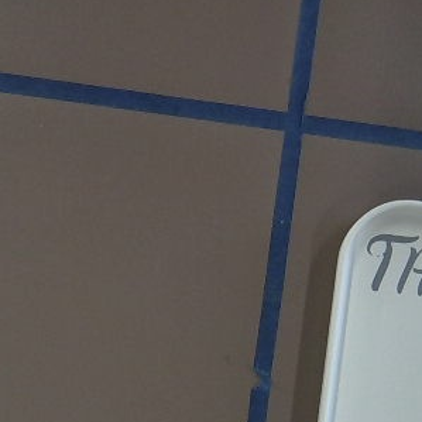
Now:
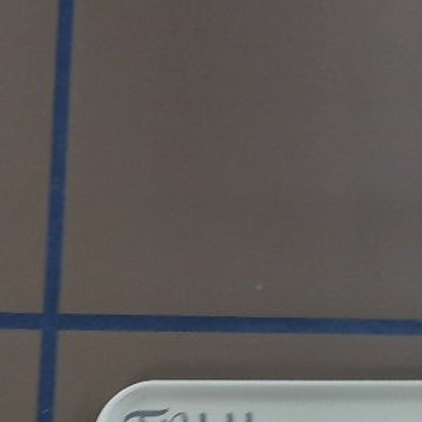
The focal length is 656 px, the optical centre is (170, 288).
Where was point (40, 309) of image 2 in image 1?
[284, 108]
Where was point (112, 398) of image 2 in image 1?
[362, 216]
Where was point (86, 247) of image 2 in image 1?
[344, 41]
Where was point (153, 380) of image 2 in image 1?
[410, 200]
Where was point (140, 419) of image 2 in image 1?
[387, 244]
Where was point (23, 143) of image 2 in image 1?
out of view
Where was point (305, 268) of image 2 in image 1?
out of view
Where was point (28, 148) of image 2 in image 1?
out of view
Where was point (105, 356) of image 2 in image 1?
[353, 169]
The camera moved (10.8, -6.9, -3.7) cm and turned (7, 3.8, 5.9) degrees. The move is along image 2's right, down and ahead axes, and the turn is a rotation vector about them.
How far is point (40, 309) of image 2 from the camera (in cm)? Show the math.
Same point in image 1: (284, 108)
Lens distortion: small
Corrected for the turn = (284, 108) rotated by (-7, -3.8, -5.9) degrees = (223, 185)
Shift in x = 223 − 40 = 183 px
Pixels from centre = 223 − 170 = 53 px
Depth = (focal length × move right − pixels from centre × move ahead) / shift = (656 × 10.8 − 53 × (-3.7)) / 183 = (7084.8 − (-196.1)) / 183 = 7280.9 / 183 = 39.8 cm
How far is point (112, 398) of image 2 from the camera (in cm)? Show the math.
Same point in image 1: (362, 216)
Lens distortion: small
Corrected for the turn = (362, 216) rotated by (-7, -3.8, -5.9) degrees = (310, 280)
Shift in x = 310 − 112 = 198 px
Pixels from centre = 310 − 170 = 140 px
Depth = (focal length × move right − pixels from centre × move ahead) / shift = (656 × 10.8 − 140 × (-3.7)) / 198 = (7084.8 − (-518)) / 198 = 7602.8 / 198 = 38.4 cm
